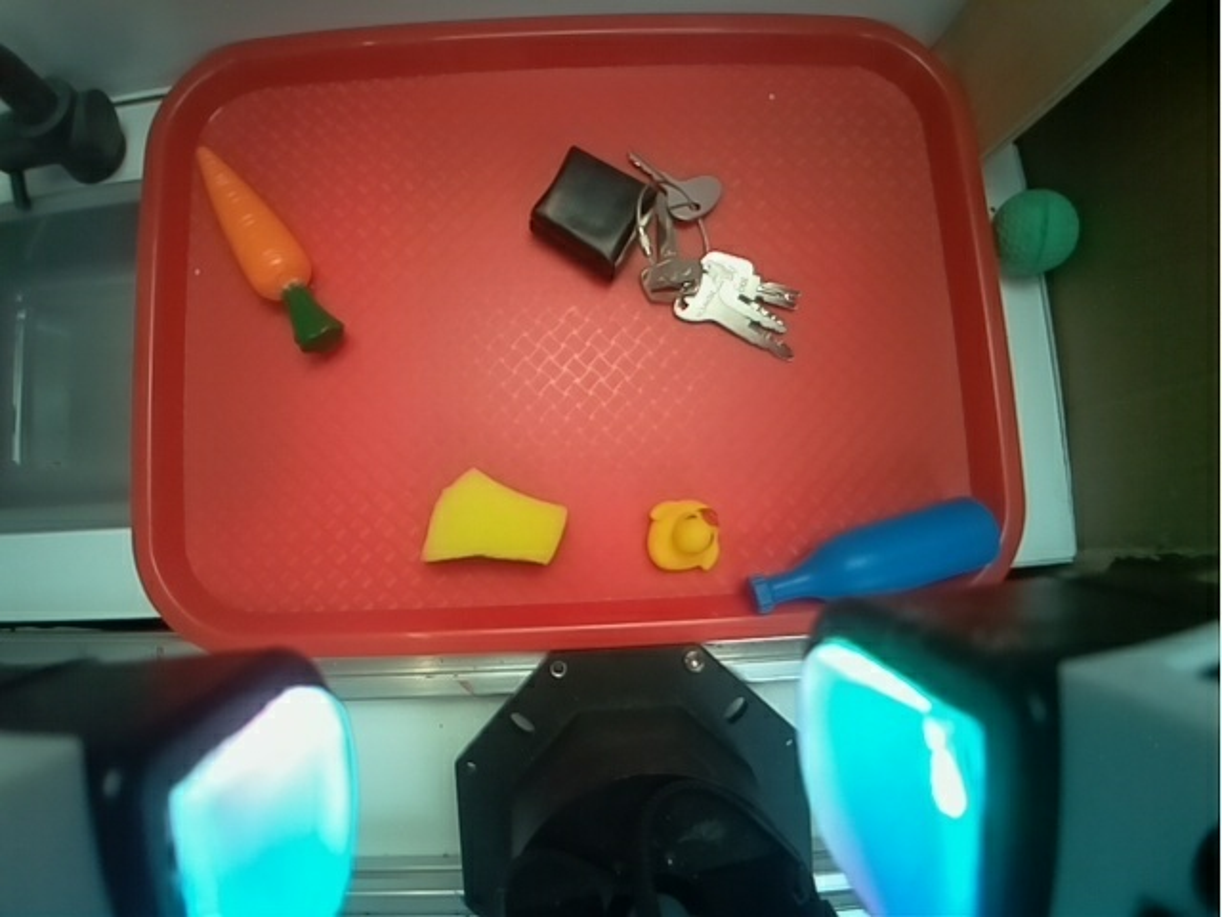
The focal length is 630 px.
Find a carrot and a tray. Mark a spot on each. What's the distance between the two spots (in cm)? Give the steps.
Carrot: pixel (258, 228), depth ≈ 29.7 cm
Tray: pixel (480, 409), depth ≈ 30.5 cm
Gap in the image plane ≈ 13.9 cm
Depth gap = 30.5 - 29.7 = 0.8 cm
Total distance = sqrt(gap in the image plane^2 + depth gap^2) = sqrt(13.9^2 + 0.8^2) = 13.9 cm
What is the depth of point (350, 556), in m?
0.298
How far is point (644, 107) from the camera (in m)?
0.320
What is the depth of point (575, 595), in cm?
30.0
